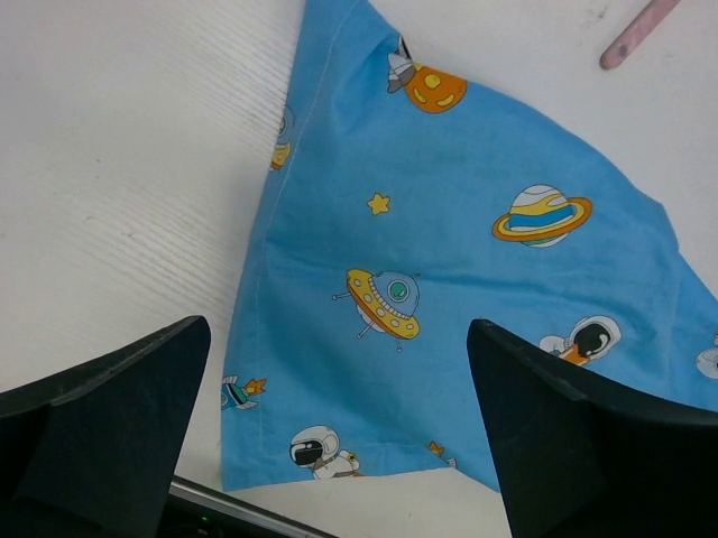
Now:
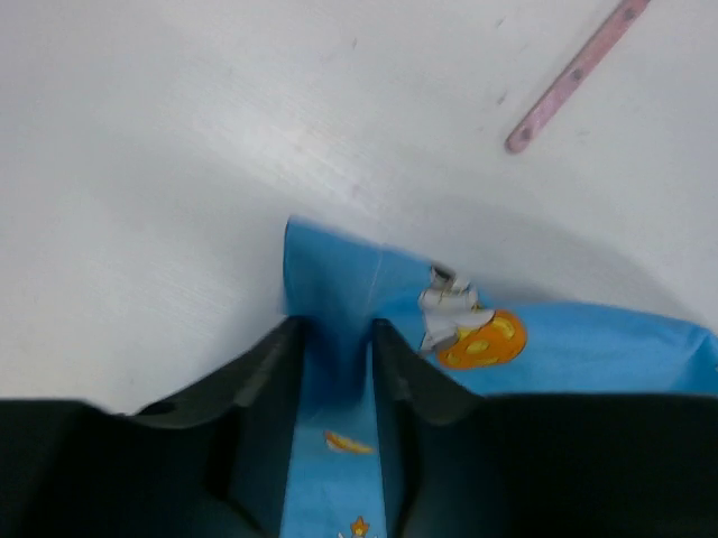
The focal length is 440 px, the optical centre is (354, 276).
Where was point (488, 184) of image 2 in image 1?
[581, 98]
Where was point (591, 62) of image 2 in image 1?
out of view
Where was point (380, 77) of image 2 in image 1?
out of view
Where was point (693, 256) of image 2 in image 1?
out of view
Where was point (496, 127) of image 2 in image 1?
[595, 42]
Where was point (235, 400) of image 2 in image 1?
on the gripper
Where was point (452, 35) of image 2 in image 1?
out of view
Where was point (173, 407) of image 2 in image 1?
on the gripper
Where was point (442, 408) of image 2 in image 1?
on the gripper
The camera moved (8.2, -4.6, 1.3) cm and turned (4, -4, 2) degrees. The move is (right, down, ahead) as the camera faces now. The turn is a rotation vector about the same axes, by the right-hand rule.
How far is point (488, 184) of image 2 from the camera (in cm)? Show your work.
Same point in image 1: (581, 98)
Lens distortion: small
Without the rotation = (581, 98) rotated by (-4, 4, -2) degrees = (609, 118)
Parallax in x = 609 - 488 = 121 px
Pixels from centre = 609 - 354 = 255 px
Depth = (focal length * move right - pixels from centre * move ahead) / parallax = (440 * 8.2 - 255 * 1.3) / 121 = (3608 - 331.5) / 121 = 3276.5 / 121 = 27.1 cm
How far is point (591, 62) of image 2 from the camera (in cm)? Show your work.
Same point in image 1: out of view, so can't triangulate
Depth: about 25.9 cm
